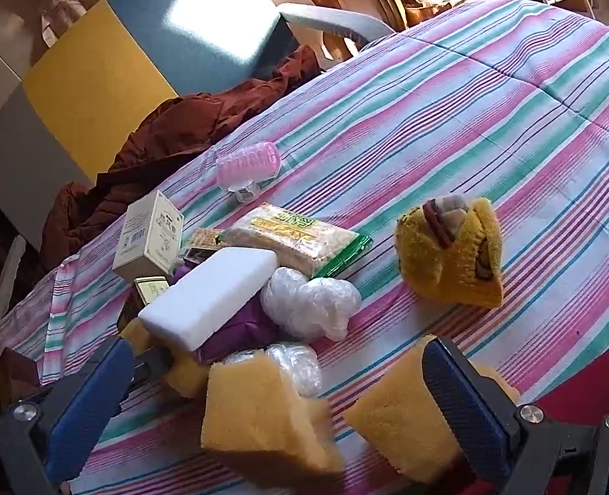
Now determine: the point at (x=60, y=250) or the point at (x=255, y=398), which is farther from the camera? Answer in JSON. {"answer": "point at (x=60, y=250)"}
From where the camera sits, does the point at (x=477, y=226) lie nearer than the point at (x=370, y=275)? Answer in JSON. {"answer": true}
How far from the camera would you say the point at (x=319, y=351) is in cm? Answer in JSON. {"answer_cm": 22.8}
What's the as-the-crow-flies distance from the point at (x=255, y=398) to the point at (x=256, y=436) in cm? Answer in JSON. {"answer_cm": 2.0}
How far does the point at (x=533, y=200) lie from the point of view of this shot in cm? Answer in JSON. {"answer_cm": 21.4}
